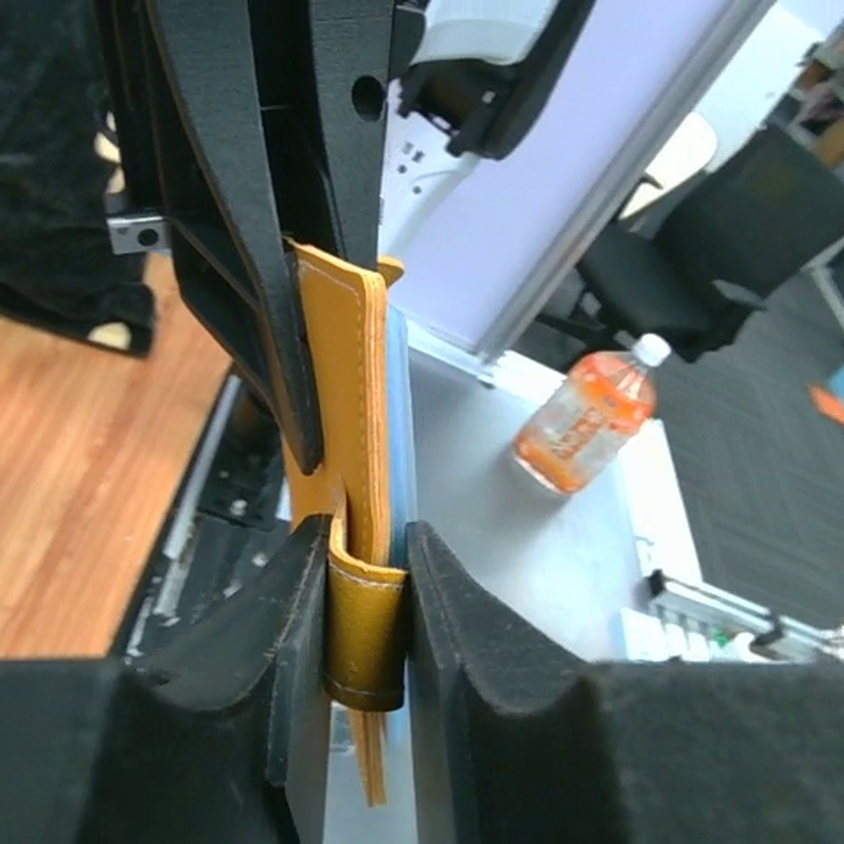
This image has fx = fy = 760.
Would the NumPy slice img[:, img.shape[1] // 2:] include the orange bottle at 596,408? yes
With only the camera's flash as light, would the leather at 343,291 receive more flash light than the orange bottle at 596,408? yes
Left or right: which direction should I push the orange bottle at 596,408 to widen its gap from the photo's centre line? right
